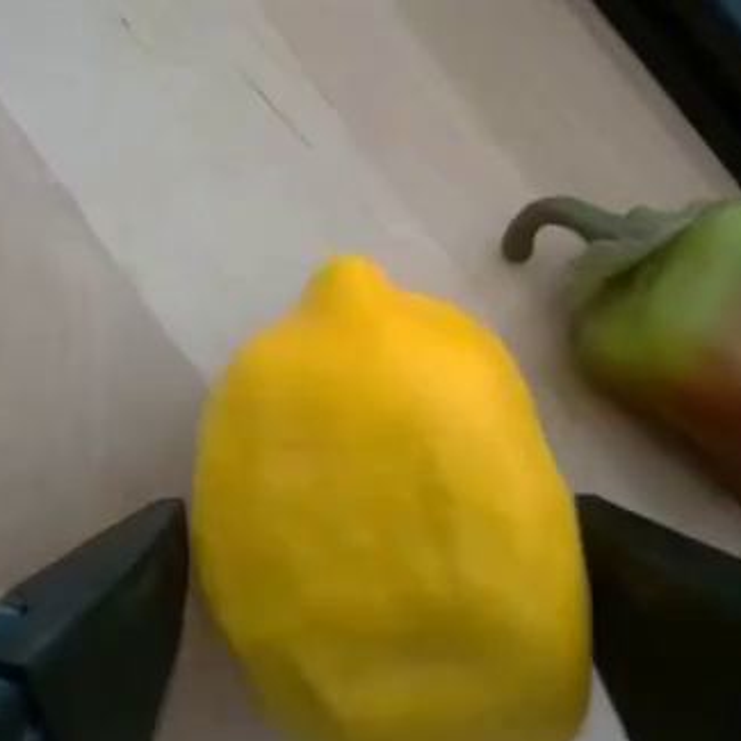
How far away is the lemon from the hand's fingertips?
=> 2.5 cm
